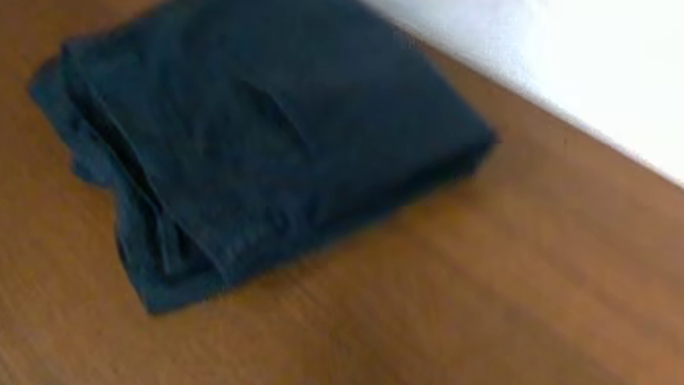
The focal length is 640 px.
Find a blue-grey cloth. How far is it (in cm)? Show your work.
Location: (260, 116)
Edges: (107, 187), (407, 37)
Size in the image = √((407 - 107)² + (187 - 37)²) = 335 px
Physical size ≈ 24.8 cm
Distance = focal length × physical size / size in the image = 640 × 24.8 / 335 = 47.4 cm
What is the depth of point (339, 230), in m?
0.43
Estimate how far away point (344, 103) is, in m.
0.44
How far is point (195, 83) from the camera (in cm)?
47.5
